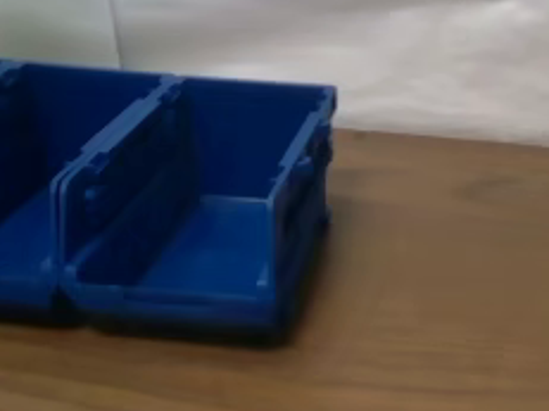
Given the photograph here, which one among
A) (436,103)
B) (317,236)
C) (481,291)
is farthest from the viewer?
(436,103)

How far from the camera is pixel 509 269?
443mm

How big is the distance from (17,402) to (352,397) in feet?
0.477

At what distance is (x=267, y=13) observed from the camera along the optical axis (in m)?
0.599

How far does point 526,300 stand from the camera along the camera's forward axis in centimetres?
41.5

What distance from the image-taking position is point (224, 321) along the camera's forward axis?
14.70 inches

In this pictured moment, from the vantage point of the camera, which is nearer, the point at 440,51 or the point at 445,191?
the point at 445,191

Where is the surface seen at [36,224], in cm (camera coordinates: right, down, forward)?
(-13.4, 1.2, 50.2)

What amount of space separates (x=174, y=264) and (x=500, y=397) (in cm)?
20.0

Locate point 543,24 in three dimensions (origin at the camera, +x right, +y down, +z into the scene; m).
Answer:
(0.194, -0.133, 0.545)

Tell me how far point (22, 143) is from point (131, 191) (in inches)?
4.78

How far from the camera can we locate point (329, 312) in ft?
1.365

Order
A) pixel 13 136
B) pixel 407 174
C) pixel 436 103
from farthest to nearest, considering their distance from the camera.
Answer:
1. pixel 436 103
2. pixel 407 174
3. pixel 13 136

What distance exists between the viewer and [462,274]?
44.1cm

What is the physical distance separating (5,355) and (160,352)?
7.0cm

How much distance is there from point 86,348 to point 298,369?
10.3 cm

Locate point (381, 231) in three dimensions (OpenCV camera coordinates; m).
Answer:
(0.068, 0.016, 0.490)

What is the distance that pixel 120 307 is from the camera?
1.261 feet

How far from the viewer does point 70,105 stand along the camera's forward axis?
0.524m

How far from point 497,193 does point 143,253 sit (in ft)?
0.779

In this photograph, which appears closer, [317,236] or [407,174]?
[317,236]

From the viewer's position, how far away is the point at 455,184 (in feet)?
1.779
